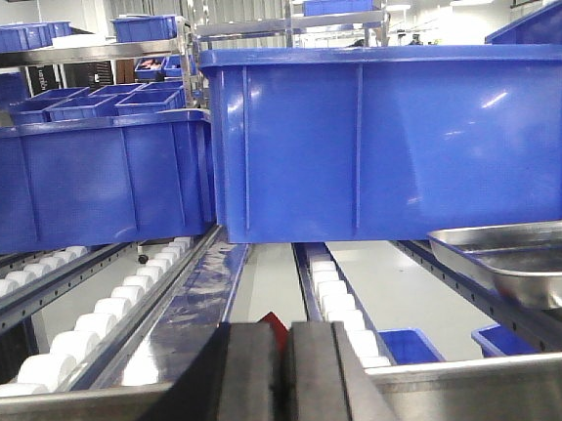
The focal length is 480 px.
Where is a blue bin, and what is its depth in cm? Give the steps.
Location: (104, 180)
Edge pixels: (85, 119), (97, 243)
Span in pixels = sqrt((97 - 85)^2 + (243 - 119)^2) = 125 px
Real span ≈ 16.7 cm
Depth = focal length * real span / span in pixels = 480 * 16.7 / 125 = 64.1 cm
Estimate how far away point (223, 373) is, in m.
0.087
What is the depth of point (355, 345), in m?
0.297
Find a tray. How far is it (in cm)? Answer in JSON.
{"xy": [539, 264], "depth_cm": 39.8}
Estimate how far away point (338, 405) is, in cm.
7.8
